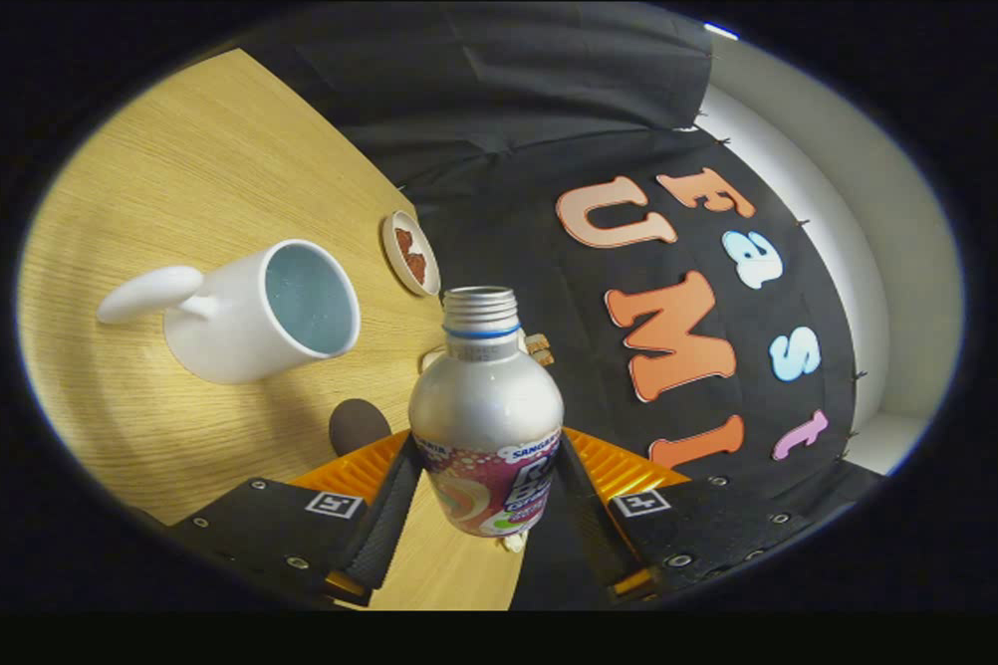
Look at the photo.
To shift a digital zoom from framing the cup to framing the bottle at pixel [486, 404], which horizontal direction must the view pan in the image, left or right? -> right
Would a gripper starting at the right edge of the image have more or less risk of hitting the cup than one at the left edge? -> less
